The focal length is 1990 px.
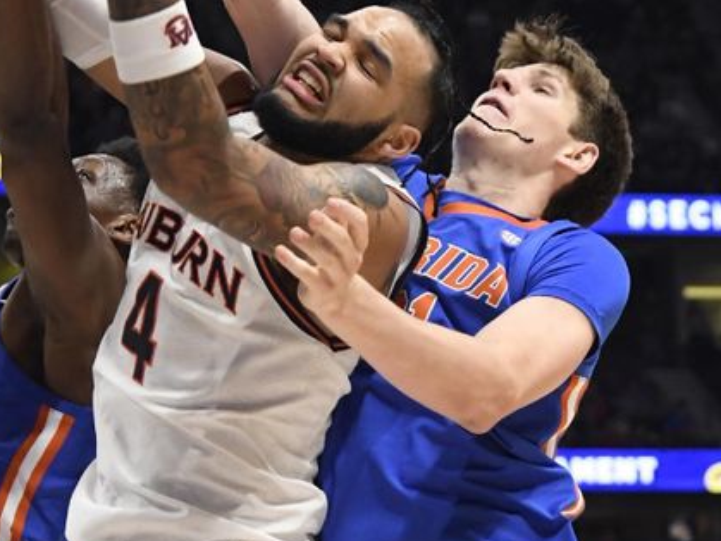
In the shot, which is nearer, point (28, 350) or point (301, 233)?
point (301, 233)

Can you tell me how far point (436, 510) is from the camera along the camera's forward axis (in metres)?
3.46

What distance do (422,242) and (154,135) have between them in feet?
2.27

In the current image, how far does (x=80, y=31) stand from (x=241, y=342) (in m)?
0.74

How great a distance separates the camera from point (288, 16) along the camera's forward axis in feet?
12.7

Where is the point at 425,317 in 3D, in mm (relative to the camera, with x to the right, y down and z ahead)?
(118, 86, 3616)

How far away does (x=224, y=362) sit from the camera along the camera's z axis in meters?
3.29

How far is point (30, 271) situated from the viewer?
3540 millimetres

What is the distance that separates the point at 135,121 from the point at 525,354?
2.50 feet

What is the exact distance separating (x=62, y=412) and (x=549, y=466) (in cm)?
93

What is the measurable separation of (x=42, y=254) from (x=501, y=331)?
82 centimetres

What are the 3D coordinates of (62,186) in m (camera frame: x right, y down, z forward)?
(-0.52, -0.15, 3.45)

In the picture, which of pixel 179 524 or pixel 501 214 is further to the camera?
pixel 501 214

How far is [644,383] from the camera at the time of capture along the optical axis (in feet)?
77.1

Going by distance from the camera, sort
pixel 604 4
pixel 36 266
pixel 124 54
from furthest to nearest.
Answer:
pixel 604 4, pixel 36 266, pixel 124 54

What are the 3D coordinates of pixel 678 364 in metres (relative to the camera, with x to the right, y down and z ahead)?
(3.84, 1.13, 24.22)

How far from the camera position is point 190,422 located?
3.27 meters

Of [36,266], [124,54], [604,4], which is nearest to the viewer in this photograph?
[124,54]

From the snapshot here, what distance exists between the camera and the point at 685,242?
24.7 metres

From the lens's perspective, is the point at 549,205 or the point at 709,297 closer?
the point at 549,205

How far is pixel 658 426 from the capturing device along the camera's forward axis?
22.8 m

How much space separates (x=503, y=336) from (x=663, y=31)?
23351 millimetres

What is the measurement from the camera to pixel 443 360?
121 inches
